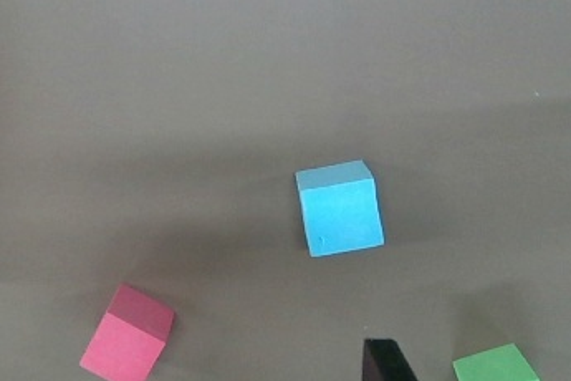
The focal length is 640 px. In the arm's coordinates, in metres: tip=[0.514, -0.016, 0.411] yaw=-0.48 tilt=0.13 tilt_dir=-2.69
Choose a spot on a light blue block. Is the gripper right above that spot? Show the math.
Light blue block: at (338, 194)
Where the gripper would land: (243, 87)
Error right in the image ≈ 0.080 m
Error up in the image ≈ -0.080 m
Image right, in the arm's axes = (cos(yaw), sin(yaw)) = (cos(-0.48), sin(-0.48)) = (0.887, -0.462)
Image up, in the arm's axes = (-sin(yaw), cos(yaw)) = (0.462, 0.887)
Move = error right × image right + error up × image up = 0.080 × (0.887, -0.462) + (-0.080) × (0.462, 0.887) = (0.034, -0.108) m
Target = tip + move = (0.514, -0.016) + (0.034, -0.108) = (0.548, -0.124) m
Distance to move = √(0.034² + (-0.108)²) = 0.113 m
Lined up (within 0.02 m)? 0.113 ≥ 0.02, so no
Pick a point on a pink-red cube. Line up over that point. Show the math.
Pink-red cube: at (129, 342)
Where the gripper would land: (243, 87)
Error right in the image ≈ -0.098 m
Error up in the image ≈ -0.215 m
Image right, in the arm's axes = (cos(yaw), sin(yaw)) = (cos(-0.48), sin(-0.48)) = (0.887, -0.462)
Image up, in the arm's axes = (-sin(yaw), cos(yaw)) = (0.462, 0.887)
Move = error right × image right + error up × image up = -0.098 × (0.887, -0.462) + (-0.215) × (0.462, 0.887) = (-0.186, -0.145) m
Target = tip + move = (0.514, -0.016) + (-0.186, -0.145) = (0.328, -0.161) m
Distance to move = √((-0.186)² + (-0.145)²) = 0.236 m
Lined up to begin with (within 0.02 m)? 0.236 ≥ 0.02, so no
